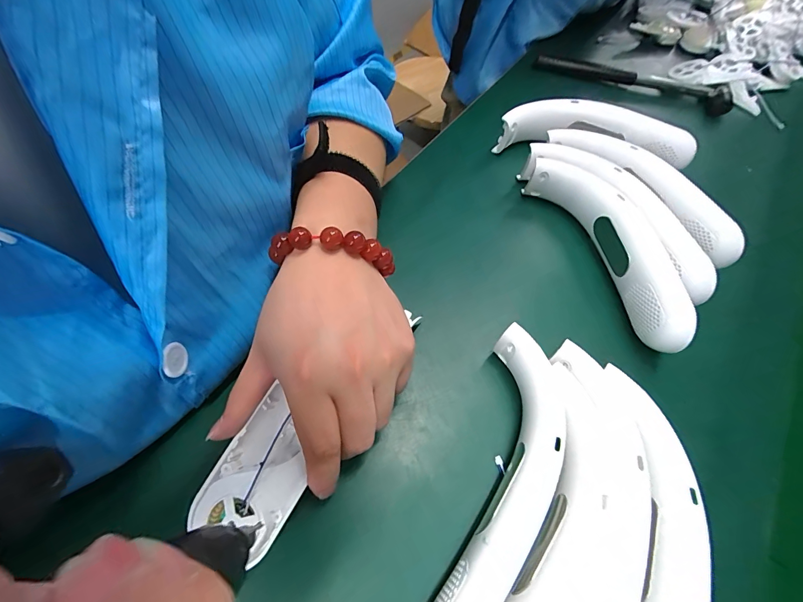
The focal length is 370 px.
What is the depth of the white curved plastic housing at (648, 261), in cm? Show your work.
Edges: (538, 158), (688, 346)
Actual span ~ 21.4 cm
Span in pixels = sqrt((688 - 538)**2 + (346 - 158)**2) = 241 px
Distance from the camera = focal length * actual span / span in pixels = 370 * 21.4 / 241 = 32.9 cm
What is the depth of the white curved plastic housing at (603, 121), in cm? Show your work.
Edges: (501, 126), (697, 142)
Actual span ~ 21.1 cm
Span in pixels = sqrt((697 - 501)**2 + (142 - 126)**2) = 197 px
Distance from the camera = focal length * actual span / span in pixels = 370 * 21.1 / 197 = 39.6 cm
